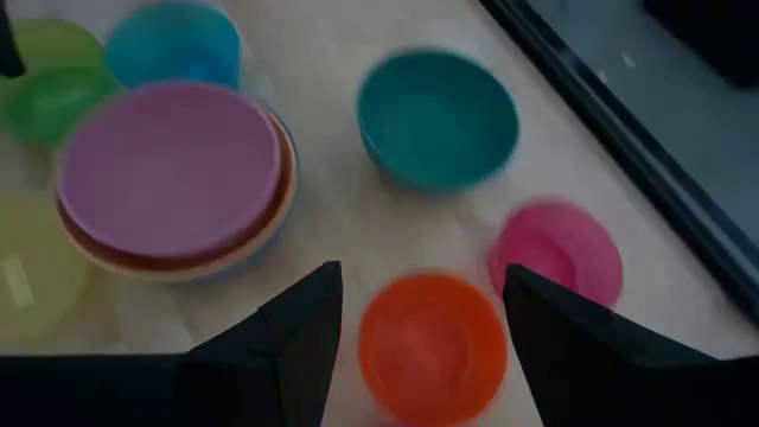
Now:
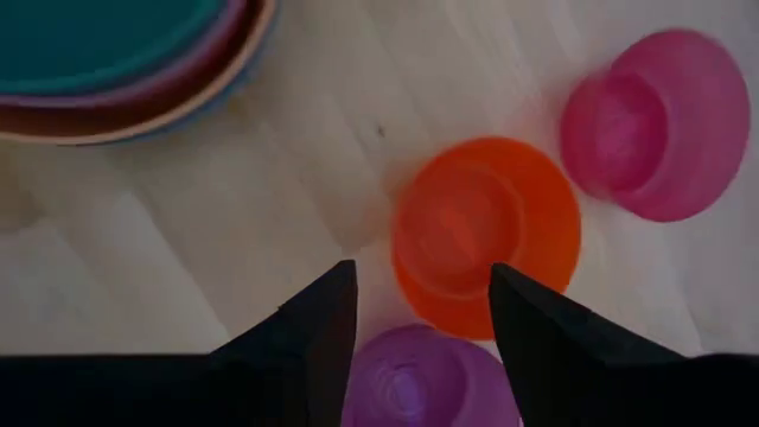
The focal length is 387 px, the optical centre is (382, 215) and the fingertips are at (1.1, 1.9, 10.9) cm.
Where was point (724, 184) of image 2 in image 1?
[616, 295]
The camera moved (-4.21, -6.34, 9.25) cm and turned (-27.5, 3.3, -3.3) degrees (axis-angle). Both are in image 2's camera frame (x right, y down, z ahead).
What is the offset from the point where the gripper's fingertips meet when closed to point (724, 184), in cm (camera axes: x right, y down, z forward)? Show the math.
Match in image 1: (616, 295)
Lens distortion: small
Without the rotation = (616, 295) rotated by (27.5, -3.3, 3.3) degrees = (589, 119)
Shift in x = 589 − 724 = -135 px
Pixels from centre = 589 − 382 = 207 px
Depth = (focal length × move right − pixels from centre × move ahead) / shift = (387 × (-4.21) − 207 × 9.25) / (-135) = (-1629.27 − 1914.75) / (-135) = -3544.02 / (-135) = 26.3 cm
Right of the camera ≈ 23.6 cm
Down from the camera ≈ -2.1 cm
Offset = (right, down, depth) − fingertips = (23.6, -2.1, 26.3) − (1.1, 1.9, 10.9) = (22.5, -4.0, 15.4) cm
Between the fingers? no
